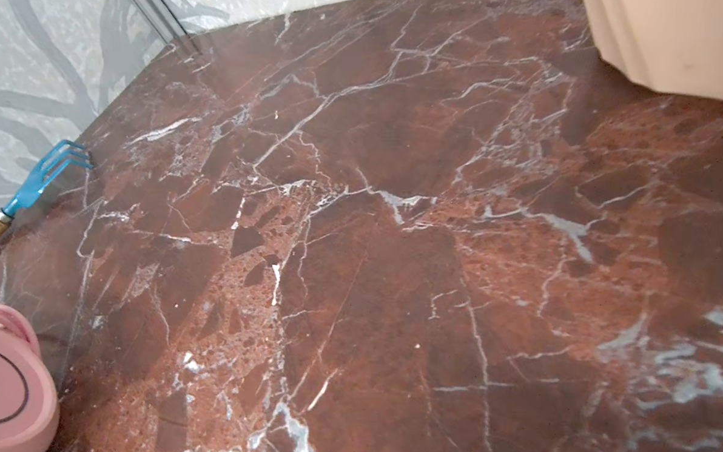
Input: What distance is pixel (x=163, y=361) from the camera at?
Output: Estimated at 0.233 metres.
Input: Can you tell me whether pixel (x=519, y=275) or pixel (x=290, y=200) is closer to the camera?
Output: Should be pixel (x=519, y=275).
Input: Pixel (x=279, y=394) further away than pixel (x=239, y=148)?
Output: Nope
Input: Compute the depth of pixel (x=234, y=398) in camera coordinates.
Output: Roughly 0.197 metres from the viewpoint.
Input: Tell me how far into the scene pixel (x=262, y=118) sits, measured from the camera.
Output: Around 0.358 metres.
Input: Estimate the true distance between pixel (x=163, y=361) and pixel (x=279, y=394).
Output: Roughly 0.089 metres.
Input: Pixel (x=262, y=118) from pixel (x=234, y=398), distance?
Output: I get 0.233 metres.
